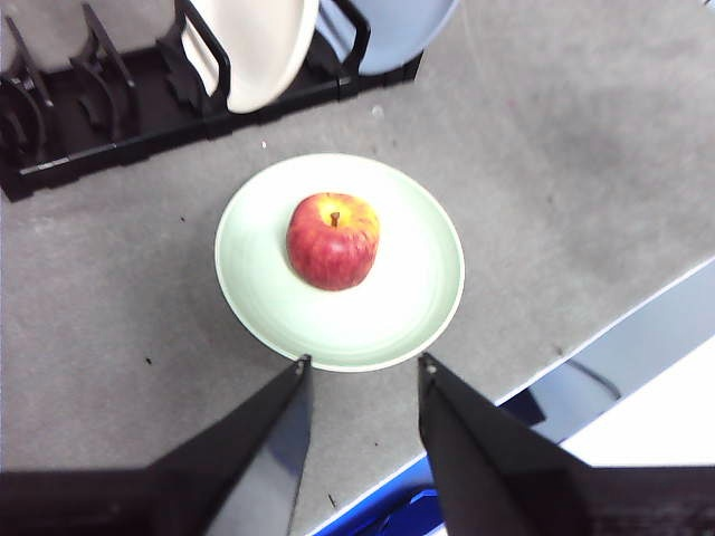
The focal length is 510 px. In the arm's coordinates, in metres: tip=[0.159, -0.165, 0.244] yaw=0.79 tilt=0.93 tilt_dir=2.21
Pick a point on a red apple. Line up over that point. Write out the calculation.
Red apple: pixel (333, 229)
Spot straight below the gripper: (299, 499)
Gap right in the picture ≈ 0.009 m
Gap up in the picture ≈ 0.165 m
Picture right, in the arm's axes = (cos(yaw), sin(yaw)) = (cos(0.79), sin(0.79)) = (0.704, 0.710)
Picture up, in the arm's axes = (-sin(yaw), cos(yaw)) = (-0.710, 0.704)
Move = gap right * picture right + gap up * picture up = 0.009 * (0.704, 0.710) + 0.165 * (-0.710, 0.704) = (-0.111, 0.123) m
Goal = tip + move = (0.159, -0.165) + (-0.111, 0.123) = (0.048, -0.042) m
Distance to move = sqrt((-0.111)^2 + 0.123^2) = 0.166 m
Lined up to begin with (within 0.02 m)? 0.166 >= 0.02, so no
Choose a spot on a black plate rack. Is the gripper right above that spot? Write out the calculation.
Black plate rack: pixel (117, 108)
Spot straight below the gripper: (299, 499)
Gap right in the picture ≈ -0.173 m
Gap up in the picture ≈ 0.297 m
Picture right, in the arm's axes = (cos(yaw), sin(yaw)) = (cos(0.79), sin(0.79)) = (0.704, 0.710)
Picture up, in the arm's axes = (-sin(yaw), cos(yaw)) = (-0.710, 0.704)
Move = gap right * picture right + gap up * picture up = -0.173 * (0.704, 0.710) + 0.297 * (-0.710, 0.704) = (-0.333, 0.086) m
Goal = tip + move = (0.159, -0.165) + (-0.333, 0.086) = (-0.174, -0.079) m
Distance to move = sqrt((-0.333)^2 + 0.086^2) = 0.344 m
Lined up (within 0.02 m)? 0.344 >= 0.02, so no
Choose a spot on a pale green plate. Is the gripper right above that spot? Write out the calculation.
Pale green plate: pixel (369, 326)
Spot straight below the gripper: (299, 499)
Gap right in the picture ≈ 0.046 m
Gap up in the picture ≈ 0.123 m
Picture right, in the arm's axes = (cos(yaw), sin(yaw)) = (cos(0.79), sin(0.79)) = (0.704, 0.710)
Picture up, in the arm's axes = (-sin(yaw), cos(yaw)) = (-0.710, 0.704)
Move = gap right * picture right + gap up * picture up = 0.046 * (0.704, 0.710) + 0.123 * (-0.710, 0.704) = (-0.055, 0.119) m
Goal = tip + move = (0.159, -0.165) + (-0.055, 0.119) = (0.104, -0.046) m
Distance to move = sqrt((-0.055)^2 + 0.119^2) = 0.131 m
Lined up (within 0.02 m)? 0.131 >= 0.02, so no
